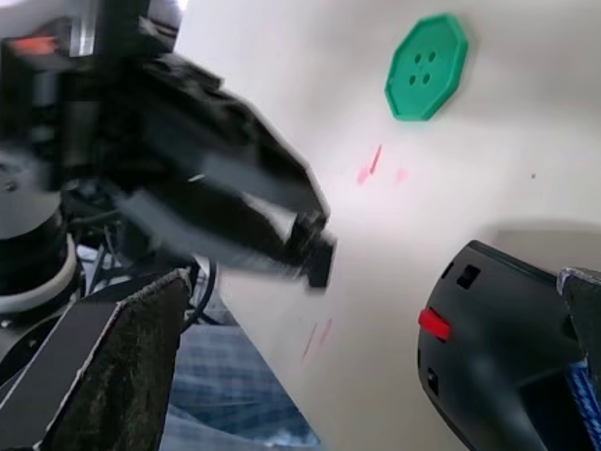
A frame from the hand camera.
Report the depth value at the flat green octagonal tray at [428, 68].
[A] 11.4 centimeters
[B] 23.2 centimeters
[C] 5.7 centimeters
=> B
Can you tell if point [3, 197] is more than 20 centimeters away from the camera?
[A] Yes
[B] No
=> A
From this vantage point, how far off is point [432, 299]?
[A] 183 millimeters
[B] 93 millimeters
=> A
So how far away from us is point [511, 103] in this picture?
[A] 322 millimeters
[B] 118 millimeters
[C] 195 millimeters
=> C
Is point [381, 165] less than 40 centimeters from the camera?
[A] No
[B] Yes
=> B
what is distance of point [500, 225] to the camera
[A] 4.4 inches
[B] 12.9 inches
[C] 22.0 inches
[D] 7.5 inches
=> D
